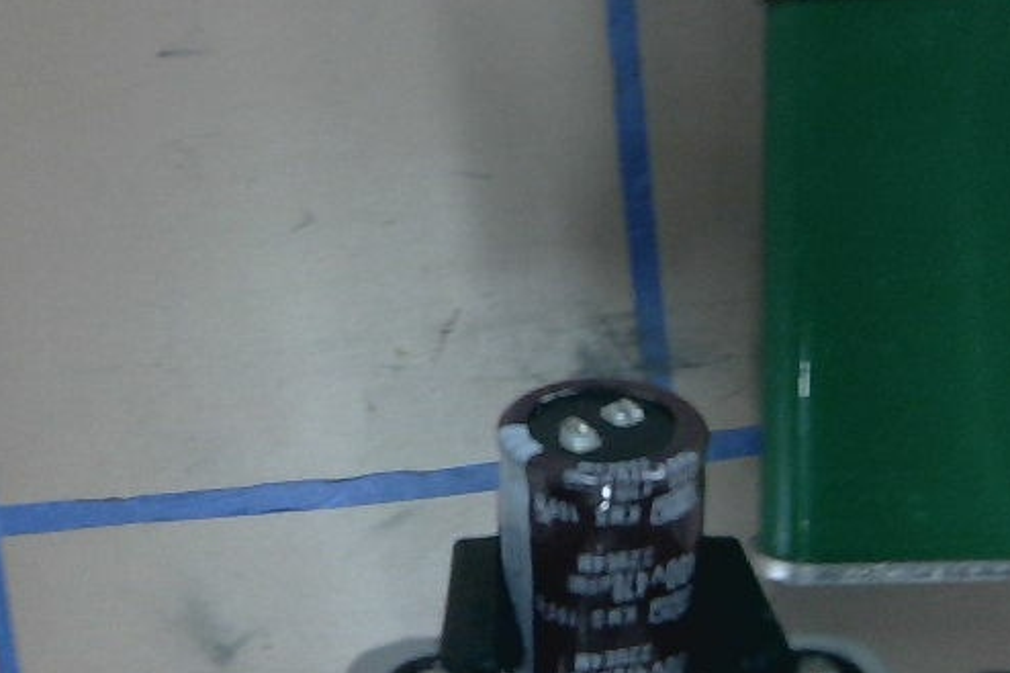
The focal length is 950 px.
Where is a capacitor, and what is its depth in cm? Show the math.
Pixel: (600, 498)
Edge pixels: (503, 562), (696, 562)
Size in pixels = 696 - 503 = 193 px
Real size: about 2.9 cm
Distance from the camera = focal length * real size / size in pixels = 950 * 2.9 / 193 = 14.3 cm
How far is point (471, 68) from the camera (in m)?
0.318
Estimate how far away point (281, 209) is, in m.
0.325
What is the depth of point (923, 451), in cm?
25.8
